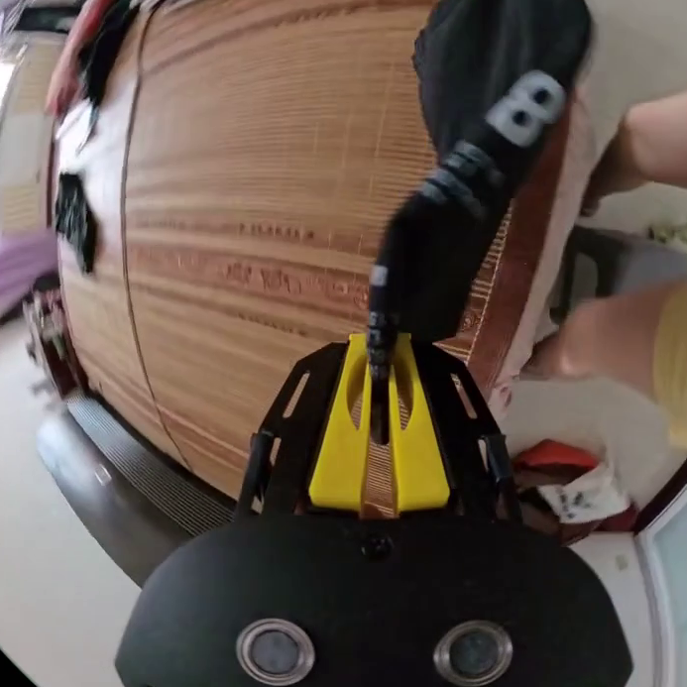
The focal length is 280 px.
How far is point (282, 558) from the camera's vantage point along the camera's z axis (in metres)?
0.046

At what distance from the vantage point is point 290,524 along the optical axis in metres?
0.052

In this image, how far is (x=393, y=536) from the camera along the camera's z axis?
0.049 metres

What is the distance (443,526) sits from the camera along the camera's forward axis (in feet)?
0.161

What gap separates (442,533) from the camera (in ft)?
0.156

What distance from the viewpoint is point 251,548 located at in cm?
4.8

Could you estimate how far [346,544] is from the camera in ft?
0.156

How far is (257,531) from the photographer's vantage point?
0.051 m

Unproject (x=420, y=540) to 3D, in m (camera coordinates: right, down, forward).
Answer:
(0.015, 0.040, 0.047)

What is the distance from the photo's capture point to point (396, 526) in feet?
0.166
